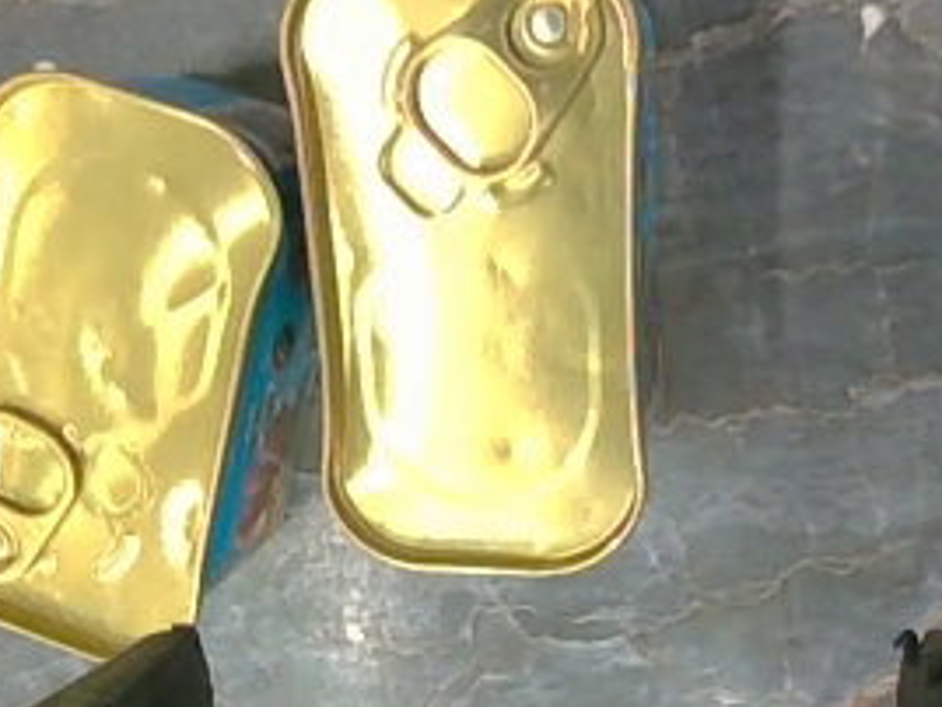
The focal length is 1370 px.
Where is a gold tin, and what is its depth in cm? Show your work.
Location: (460, 64)
Opposite edges: (312, 259), (637, 245)
Span in pixels = √((637 - 312)² + (259 - 245)²) = 325 px
Physical span ≈ 5.2 cm
Depth = focal length × physical span / span in pixels = 1370 × 5.2 / 325 = 21.9 cm
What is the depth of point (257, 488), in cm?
25.9
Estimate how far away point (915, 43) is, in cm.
24.1
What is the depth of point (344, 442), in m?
0.230
